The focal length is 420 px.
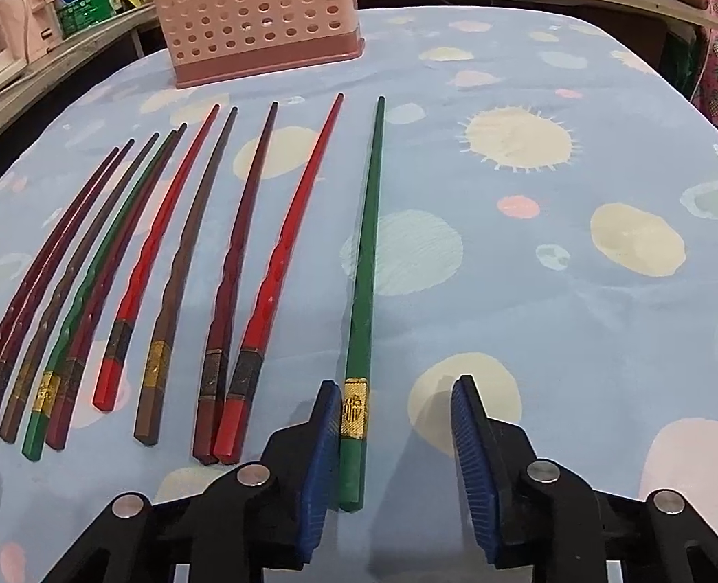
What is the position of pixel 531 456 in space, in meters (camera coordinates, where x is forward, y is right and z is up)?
(0.080, 0.036, -0.035)

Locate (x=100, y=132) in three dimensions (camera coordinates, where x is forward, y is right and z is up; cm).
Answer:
(32.2, -24.2, 14.4)

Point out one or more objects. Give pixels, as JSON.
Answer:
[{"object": "gold band", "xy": [356, 409]}]

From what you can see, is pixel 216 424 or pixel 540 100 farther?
pixel 540 100

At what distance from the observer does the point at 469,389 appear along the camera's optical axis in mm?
109

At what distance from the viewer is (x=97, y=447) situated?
5.10 inches

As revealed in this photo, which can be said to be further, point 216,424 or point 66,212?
point 66,212

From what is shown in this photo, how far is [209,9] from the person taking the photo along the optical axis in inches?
11.69

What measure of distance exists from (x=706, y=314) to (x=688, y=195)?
0.275 feet

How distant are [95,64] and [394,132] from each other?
56.4cm

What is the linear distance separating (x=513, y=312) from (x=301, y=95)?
226 mm

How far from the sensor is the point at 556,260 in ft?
0.508

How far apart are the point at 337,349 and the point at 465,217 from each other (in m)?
0.081

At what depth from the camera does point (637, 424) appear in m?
0.107

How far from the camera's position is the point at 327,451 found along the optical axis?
0.098 meters

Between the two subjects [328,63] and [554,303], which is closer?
[554,303]

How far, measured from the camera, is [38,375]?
0.155 meters

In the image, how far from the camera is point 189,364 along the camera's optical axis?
0.488ft
